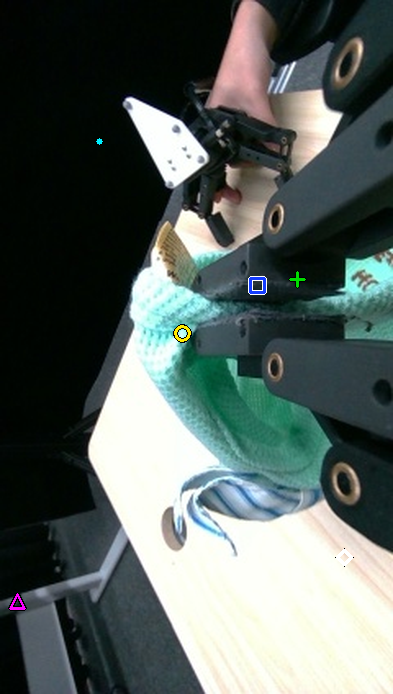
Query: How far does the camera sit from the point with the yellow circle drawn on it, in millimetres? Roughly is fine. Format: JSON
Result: {"estimate_mm": 104}
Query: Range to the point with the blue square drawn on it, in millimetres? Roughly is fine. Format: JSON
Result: {"estimate_mm": 80}
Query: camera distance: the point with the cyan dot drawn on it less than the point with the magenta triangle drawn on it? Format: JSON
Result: {"estimate": true}
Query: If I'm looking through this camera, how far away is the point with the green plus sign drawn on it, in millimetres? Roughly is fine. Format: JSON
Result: {"estimate_mm": 79}
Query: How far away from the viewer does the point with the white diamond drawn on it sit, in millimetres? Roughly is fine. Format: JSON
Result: {"estimate_mm": 282}
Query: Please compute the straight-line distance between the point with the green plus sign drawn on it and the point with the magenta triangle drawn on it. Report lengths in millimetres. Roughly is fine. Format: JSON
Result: {"estimate_mm": 1865}
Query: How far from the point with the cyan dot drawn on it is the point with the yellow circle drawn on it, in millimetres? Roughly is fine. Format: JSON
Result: {"estimate_mm": 1000}
